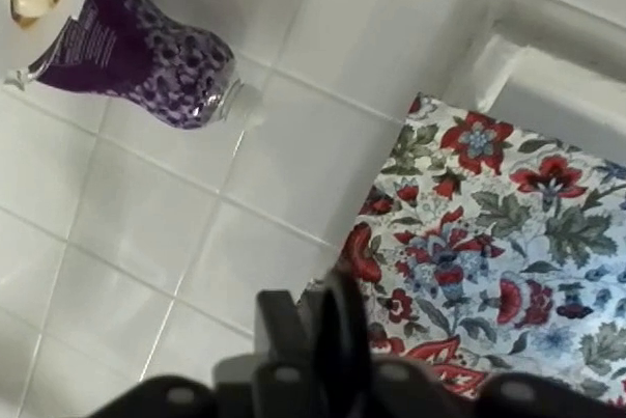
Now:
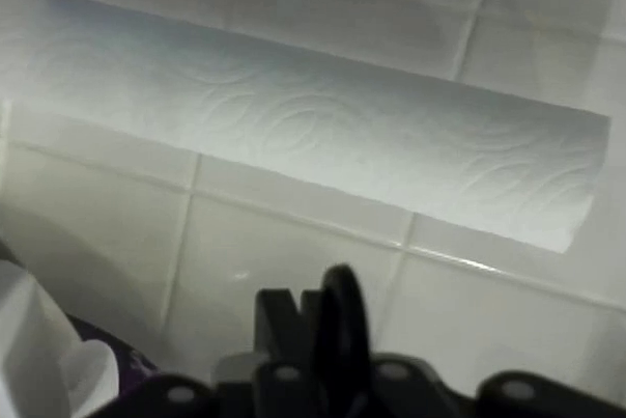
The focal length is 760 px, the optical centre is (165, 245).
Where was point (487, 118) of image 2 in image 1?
out of view
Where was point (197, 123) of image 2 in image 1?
out of view
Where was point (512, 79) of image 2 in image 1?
out of view
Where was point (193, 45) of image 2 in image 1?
out of view
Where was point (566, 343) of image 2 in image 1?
out of view
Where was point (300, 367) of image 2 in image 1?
on the gripper
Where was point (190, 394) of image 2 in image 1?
on the gripper
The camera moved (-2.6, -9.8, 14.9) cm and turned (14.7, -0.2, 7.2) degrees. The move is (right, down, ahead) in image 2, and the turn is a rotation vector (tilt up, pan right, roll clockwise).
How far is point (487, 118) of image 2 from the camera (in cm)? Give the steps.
Match in image 1: out of view, so can't triangulate
Depth by eye ~ 27.9 cm
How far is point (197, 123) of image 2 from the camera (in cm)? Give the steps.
Match in image 1: out of view, so can't triangulate
Depth by eye ~ 31.7 cm
